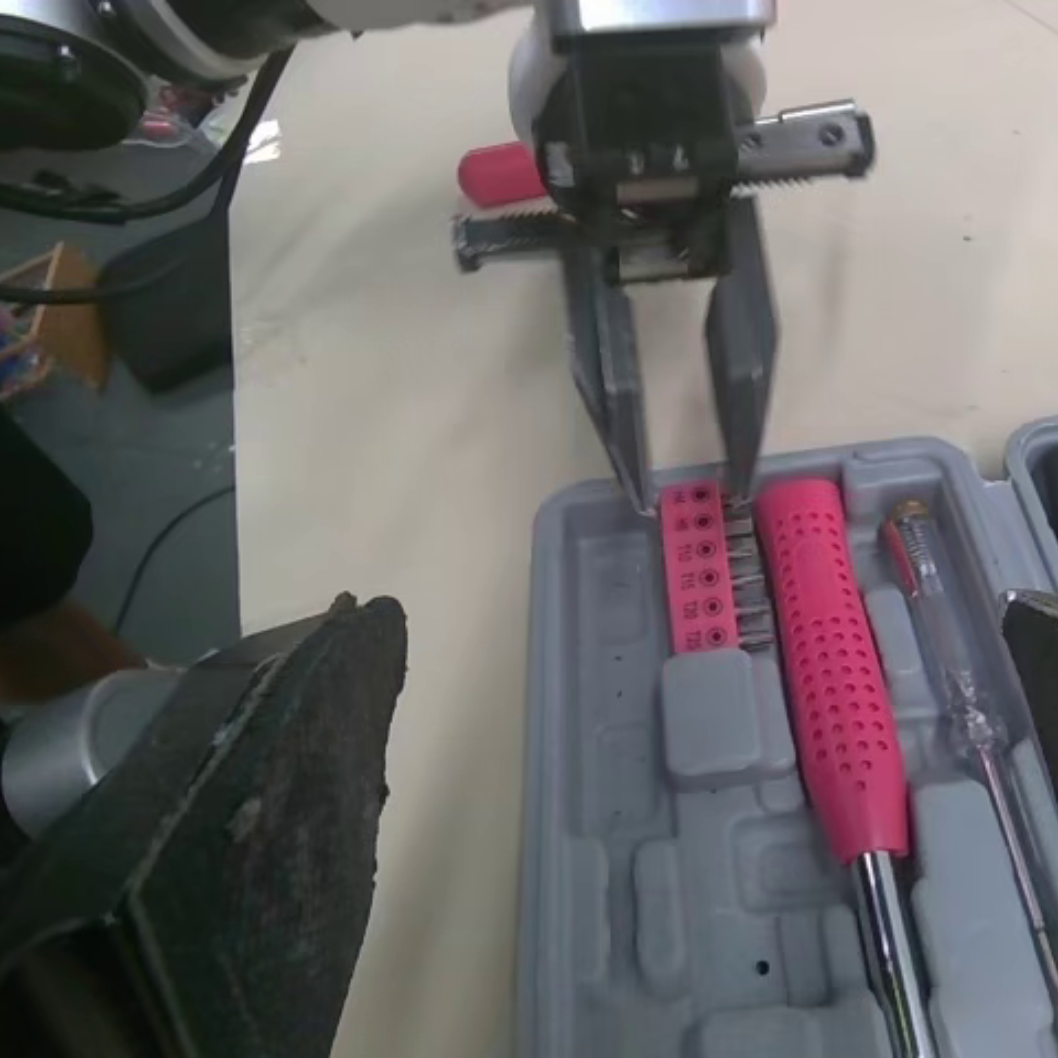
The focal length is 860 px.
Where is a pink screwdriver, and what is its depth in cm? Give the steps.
Location: (845, 721)
Edges: (806, 779), (903, 760)
Apparent span = √((903 − 806)² + (779 − 760)²) = 99 px
True span ≈ 2.2 cm
Distance = focal length × true span ÷ apparent span = 860 × 2.2 ÷ 99 = 19.1 cm
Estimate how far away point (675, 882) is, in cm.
19.0
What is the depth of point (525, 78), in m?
0.199
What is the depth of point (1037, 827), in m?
0.184
